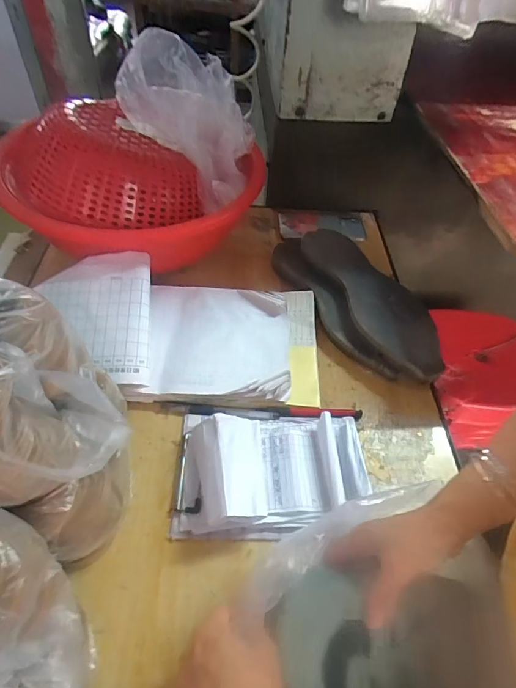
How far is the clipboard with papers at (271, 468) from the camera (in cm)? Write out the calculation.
Edges: (176, 488), (372, 488)
Physical span ~ 21.9 cm
Apparent span = 372 - 176 = 196 px
Focal length ~ 410 px
Distance = focal length * physical span / apparent span = 410 * 21.9 / 196 = 45.8 cm
